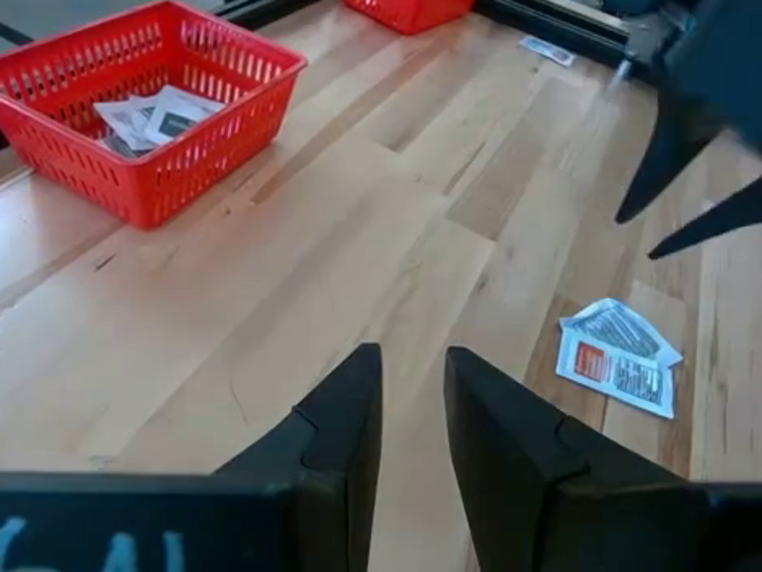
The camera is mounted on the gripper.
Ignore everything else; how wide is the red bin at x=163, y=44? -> around 6 in
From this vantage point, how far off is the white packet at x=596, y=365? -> around 11 in
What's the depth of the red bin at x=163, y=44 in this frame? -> around 14 in
